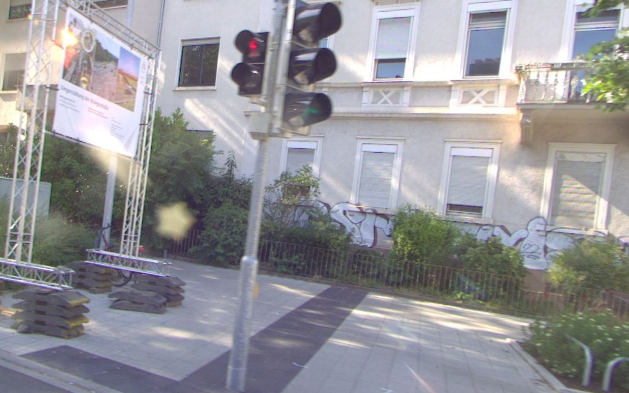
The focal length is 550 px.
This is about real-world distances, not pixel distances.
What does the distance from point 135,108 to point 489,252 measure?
31.0ft

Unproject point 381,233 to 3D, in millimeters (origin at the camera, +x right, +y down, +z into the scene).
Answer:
(1917, 1077, 16674)

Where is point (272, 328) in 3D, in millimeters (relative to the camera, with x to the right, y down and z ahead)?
(-607, 1834, 7876)

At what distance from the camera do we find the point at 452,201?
16014 mm

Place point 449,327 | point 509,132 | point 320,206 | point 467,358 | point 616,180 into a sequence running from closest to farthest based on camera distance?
1. point 467,358
2. point 449,327
3. point 616,180
4. point 509,132
5. point 320,206

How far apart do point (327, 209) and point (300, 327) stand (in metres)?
9.33

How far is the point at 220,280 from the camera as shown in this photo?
470 inches

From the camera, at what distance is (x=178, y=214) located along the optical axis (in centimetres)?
1415

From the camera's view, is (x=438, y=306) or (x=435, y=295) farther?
(x=435, y=295)

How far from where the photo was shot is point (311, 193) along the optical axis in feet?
57.7

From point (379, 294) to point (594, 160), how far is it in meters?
6.34

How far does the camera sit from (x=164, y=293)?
8185 mm

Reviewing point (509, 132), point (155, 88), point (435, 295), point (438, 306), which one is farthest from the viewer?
point (509, 132)

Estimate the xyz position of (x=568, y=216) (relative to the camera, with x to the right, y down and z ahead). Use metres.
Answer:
(6.34, 0.51, 14.94)

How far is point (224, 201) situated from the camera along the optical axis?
1497 centimetres

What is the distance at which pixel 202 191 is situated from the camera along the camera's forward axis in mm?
15249

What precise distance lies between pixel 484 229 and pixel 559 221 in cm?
174

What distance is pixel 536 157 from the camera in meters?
15.3

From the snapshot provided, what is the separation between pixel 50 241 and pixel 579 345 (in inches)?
328

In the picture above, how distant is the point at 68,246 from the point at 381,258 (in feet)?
27.7

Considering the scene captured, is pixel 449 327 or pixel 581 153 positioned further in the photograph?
pixel 581 153

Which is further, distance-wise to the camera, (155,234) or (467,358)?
(155,234)

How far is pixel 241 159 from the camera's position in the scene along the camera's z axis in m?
18.7
